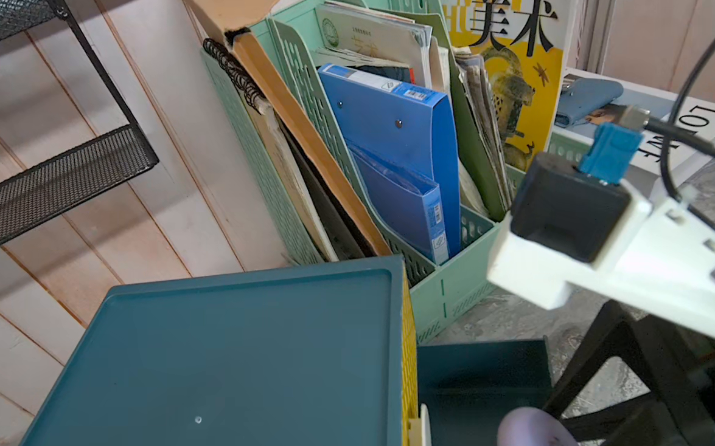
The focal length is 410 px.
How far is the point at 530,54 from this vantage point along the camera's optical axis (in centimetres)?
47.8

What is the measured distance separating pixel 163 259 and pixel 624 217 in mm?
513

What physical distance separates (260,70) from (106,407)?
192 millimetres

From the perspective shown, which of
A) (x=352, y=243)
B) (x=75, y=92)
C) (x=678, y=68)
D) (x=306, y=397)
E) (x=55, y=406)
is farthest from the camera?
(x=678, y=68)

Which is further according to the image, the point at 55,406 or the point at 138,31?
the point at 138,31

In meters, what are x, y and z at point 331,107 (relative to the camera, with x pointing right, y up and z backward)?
(-0.029, 0.113, -0.454)

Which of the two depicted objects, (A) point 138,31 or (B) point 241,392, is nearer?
(B) point 241,392

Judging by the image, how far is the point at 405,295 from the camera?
225mm

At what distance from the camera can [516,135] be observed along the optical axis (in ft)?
1.722

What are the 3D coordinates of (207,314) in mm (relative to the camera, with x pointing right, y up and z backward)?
(-89, -52, -237)

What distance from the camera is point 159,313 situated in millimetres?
246

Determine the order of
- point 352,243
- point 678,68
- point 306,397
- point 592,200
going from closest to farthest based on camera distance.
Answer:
point 592,200 < point 306,397 < point 352,243 < point 678,68

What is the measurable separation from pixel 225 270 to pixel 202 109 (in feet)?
0.668

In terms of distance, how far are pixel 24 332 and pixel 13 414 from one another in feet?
0.376

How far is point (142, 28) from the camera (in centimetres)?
42.6

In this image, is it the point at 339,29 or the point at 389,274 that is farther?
the point at 339,29

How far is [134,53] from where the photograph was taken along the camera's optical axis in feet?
1.414

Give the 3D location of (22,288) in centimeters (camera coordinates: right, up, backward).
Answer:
(-37.7, -7.1, -44.8)

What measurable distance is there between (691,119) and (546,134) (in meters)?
0.226

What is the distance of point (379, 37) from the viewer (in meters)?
0.411

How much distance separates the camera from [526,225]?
144mm

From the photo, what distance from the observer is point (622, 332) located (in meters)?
0.190

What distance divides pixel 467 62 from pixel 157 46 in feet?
1.017
